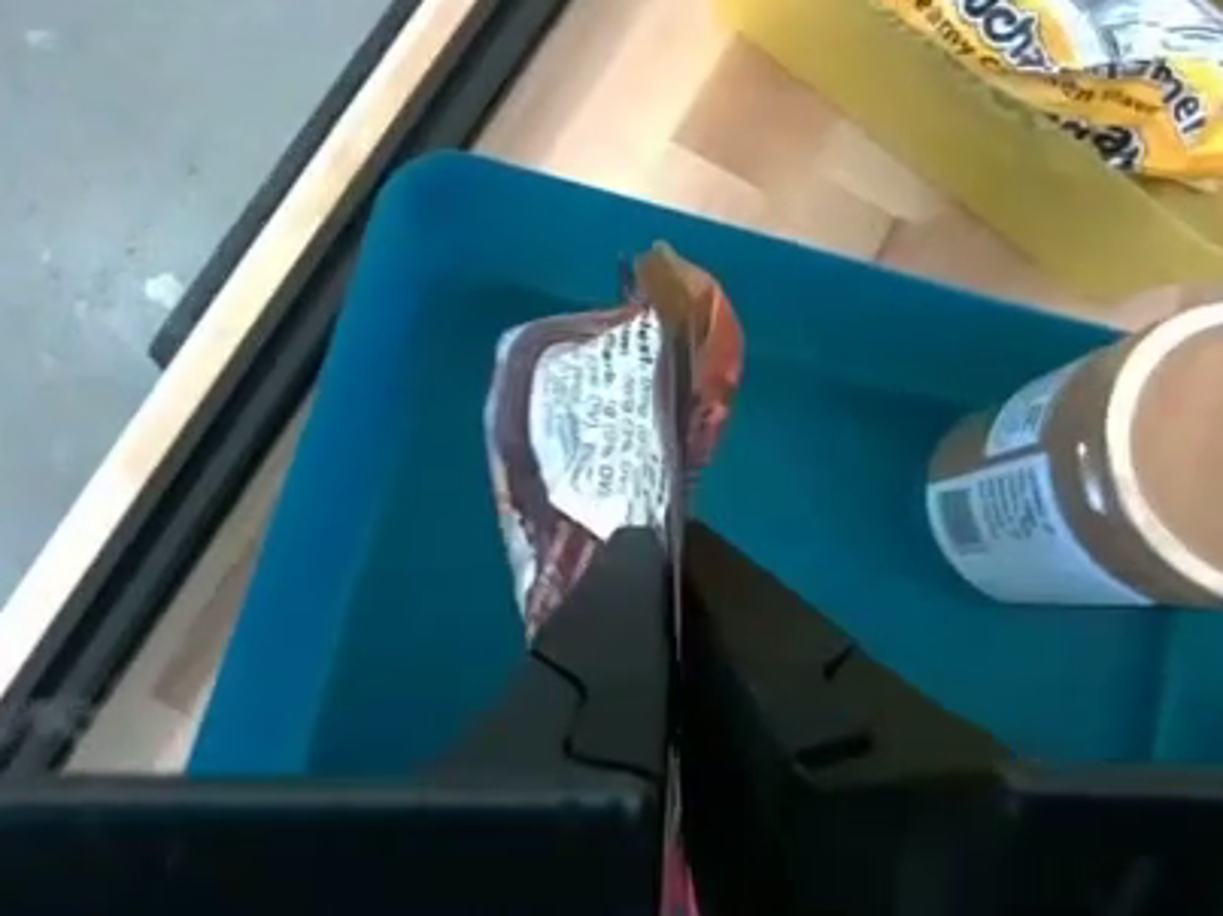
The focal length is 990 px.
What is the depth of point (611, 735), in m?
0.062
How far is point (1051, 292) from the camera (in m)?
0.306
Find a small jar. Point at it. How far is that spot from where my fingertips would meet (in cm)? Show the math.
Where the fingertips would meet: pixel (655, 562), depth ≈ 11.0 cm
Small jar: pixel (1178, 477), depth ≈ 18.2 cm
Ahead = object depth - fingertip depth = 18.2 - 11.0 = 7.2 cm
Right of the fingertips ≈ 10.5 cm
Down from the fingertips ≈ -0.3 cm
Straight-line distance = sqrt(ahead^2 + right^2 + down^2) = sqrt(7.2^2 + 10.5^2 + (-0.3)^2) = 12.7 cm
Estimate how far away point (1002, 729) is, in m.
0.279
